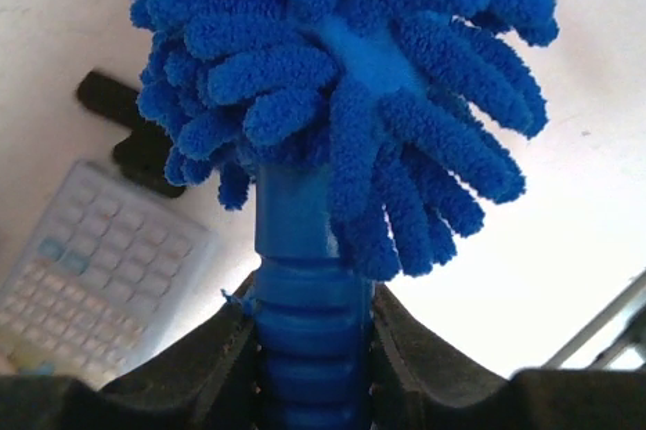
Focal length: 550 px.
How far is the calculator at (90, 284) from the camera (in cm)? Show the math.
Actual size ≈ 7.7 cm
Endpoints: (26, 246), (165, 330)
Size in pixels = √((165 - 26)² + (330 - 246)²) = 162 px
Depth = focal length · actual size / size in pixels = 550 · 7.7 / 162 = 26.1 cm
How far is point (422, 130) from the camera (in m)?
0.09
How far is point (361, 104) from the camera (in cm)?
9.0
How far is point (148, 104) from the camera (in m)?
0.11
